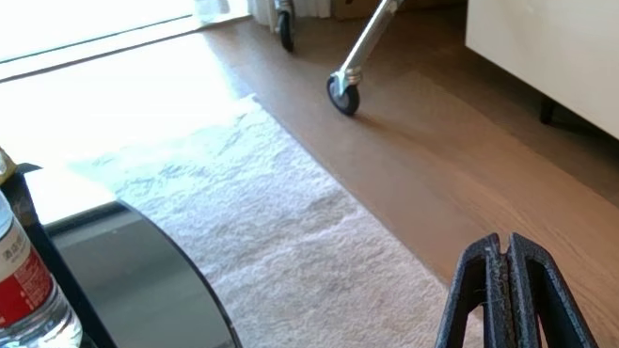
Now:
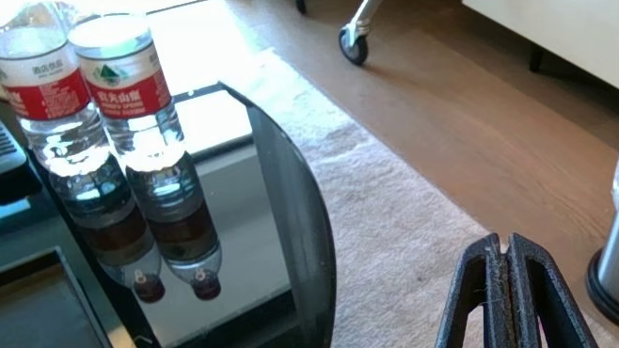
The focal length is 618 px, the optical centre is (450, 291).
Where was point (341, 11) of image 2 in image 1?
[332, 49]
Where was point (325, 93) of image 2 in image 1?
[310, 150]
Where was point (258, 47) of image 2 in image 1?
[237, 93]
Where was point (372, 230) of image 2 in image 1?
[357, 332]
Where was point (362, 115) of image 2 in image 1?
[351, 178]
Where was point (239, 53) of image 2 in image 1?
[215, 100]
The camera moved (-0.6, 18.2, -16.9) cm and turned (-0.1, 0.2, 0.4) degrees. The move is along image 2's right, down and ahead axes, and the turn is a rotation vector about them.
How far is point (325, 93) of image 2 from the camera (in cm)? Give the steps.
Same point in image 1: (310, 150)
Lens distortion: small
Corrected for the turn = (310, 150) rotated by (0.1, -0.2, -0.4) degrees = (307, 150)
Parallax in y = 150 - 93 = 57 px
Pixels from centre = 150 - 291 = -141 px
Depth = (focal length * move down - pixels from centre * move ahead) / parallax = (618 * 18.2 - (-141) * (-16.9)) / 57 = (11247.6 - 2382.9) / 57 = 8864.7 / 57 = 155.5 cm
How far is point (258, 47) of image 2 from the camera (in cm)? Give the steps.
Same point in image 1: (237, 93)
Lens distortion: small
Corrected for the turn = (237, 93) rotated by (0.1, -0.2, -0.4) degrees = (233, 93)
Parallax in y = 93 - 47 = 46 px
Pixels from centre = 93 - 291 = -198 px
Depth = (focal length * move down - pixels from centre * move ahead) / parallax = (618 * 18.2 - (-198) * (-16.9)) / 46 = (11247.6 - 3346.2) / 46 = 7901.4 / 46 = 171.8 cm
